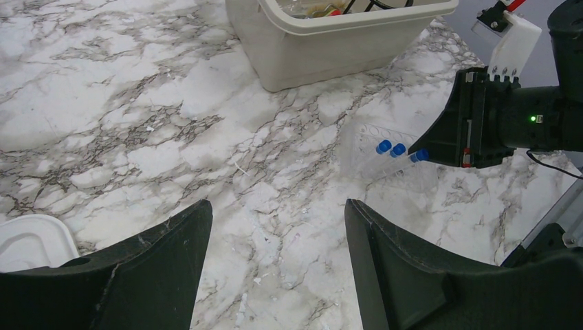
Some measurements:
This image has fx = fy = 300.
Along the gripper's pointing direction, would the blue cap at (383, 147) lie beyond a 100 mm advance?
yes
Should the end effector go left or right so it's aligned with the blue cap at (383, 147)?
right
